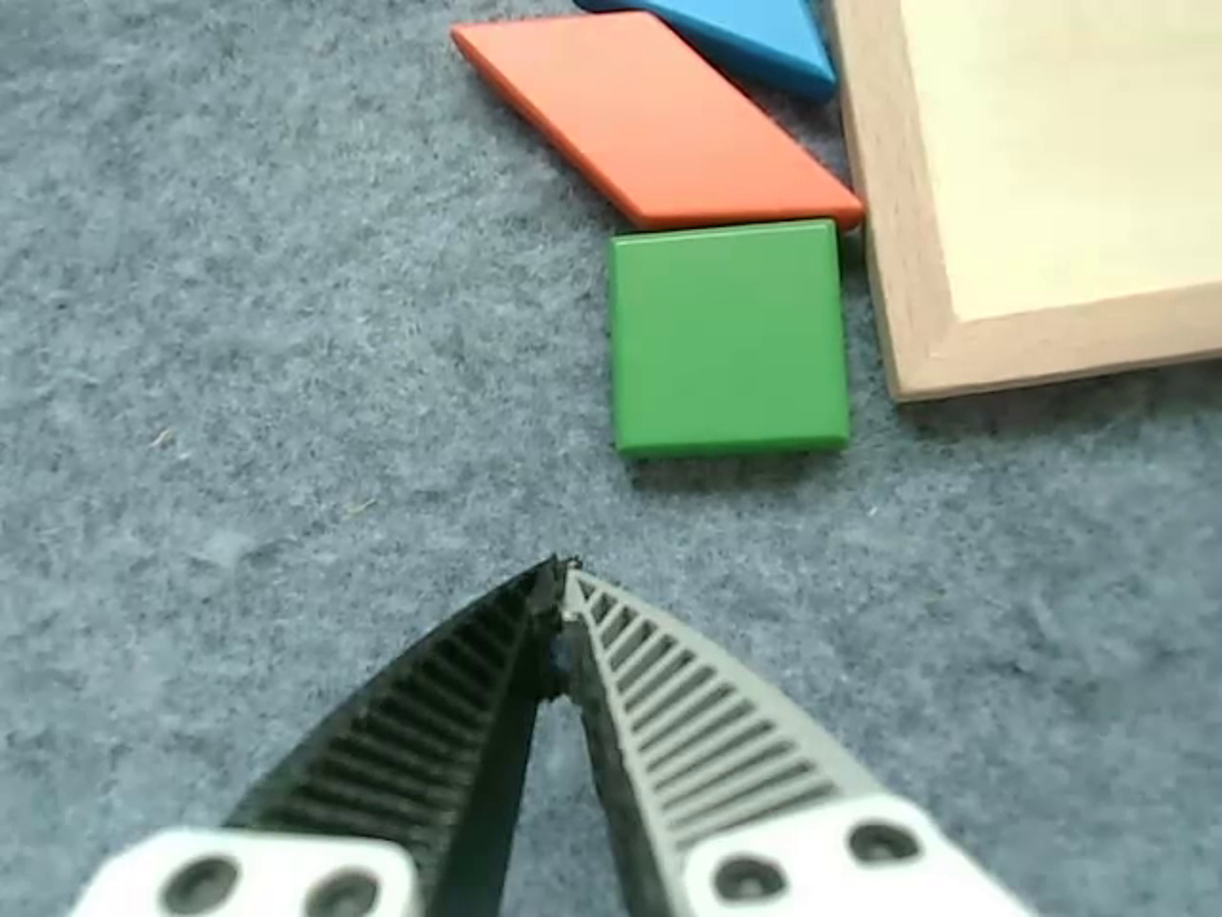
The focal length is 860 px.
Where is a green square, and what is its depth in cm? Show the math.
Pixel: (728, 325)
Edge pixels: (614, 346), (843, 333)
Apparent span = √((843 − 614)² + (346 − 333)²) = 229 px
Physical span ≈ 3.4 cm
Distance from the camera = focal length × physical span ÷ apparent span = 860 × 3.4 ÷ 229 = 12.8 cm
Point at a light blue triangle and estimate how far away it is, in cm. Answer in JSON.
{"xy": [766, 39], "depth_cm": 13.5}
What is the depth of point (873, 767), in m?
0.129
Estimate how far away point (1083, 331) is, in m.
0.124
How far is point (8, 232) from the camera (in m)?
0.164
